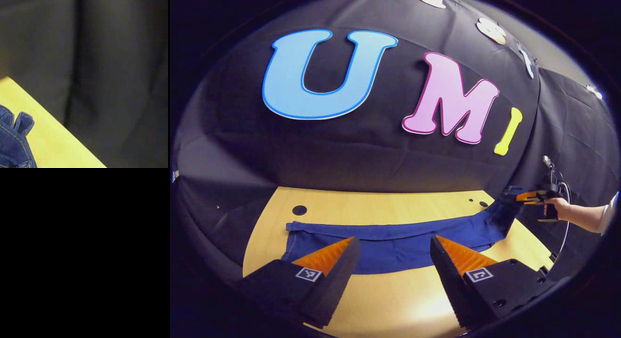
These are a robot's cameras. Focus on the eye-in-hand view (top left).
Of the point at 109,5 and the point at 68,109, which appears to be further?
the point at 68,109

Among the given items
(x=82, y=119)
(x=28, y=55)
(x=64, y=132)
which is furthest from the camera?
(x=82, y=119)

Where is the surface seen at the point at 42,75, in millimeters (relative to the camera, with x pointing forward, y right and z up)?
(558, -127, 31)

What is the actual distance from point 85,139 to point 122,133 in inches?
6.71

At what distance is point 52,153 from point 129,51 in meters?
0.359

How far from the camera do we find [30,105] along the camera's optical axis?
39.4 centimetres

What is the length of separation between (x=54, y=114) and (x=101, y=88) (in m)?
0.224

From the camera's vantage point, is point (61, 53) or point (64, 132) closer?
point (64, 132)

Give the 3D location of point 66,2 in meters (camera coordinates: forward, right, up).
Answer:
(0.460, -0.022, 0.243)

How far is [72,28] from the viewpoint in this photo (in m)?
0.511

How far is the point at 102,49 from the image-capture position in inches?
20.62

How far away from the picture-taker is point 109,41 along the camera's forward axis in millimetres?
505

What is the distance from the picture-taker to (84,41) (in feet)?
1.739

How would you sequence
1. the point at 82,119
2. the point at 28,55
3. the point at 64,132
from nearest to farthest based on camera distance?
the point at 64,132 → the point at 28,55 → the point at 82,119

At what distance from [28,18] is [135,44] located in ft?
0.947

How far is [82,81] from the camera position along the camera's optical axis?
0.607 m

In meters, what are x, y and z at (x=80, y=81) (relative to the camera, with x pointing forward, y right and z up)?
(0.611, -0.012, 0.009)

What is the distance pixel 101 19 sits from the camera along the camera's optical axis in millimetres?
474

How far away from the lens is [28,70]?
1.671ft

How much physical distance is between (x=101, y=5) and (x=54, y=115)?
0.465 metres

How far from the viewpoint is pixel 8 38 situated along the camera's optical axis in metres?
0.393

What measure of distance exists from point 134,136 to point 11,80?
0.493 metres

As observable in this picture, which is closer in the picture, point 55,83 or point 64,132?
point 64,132
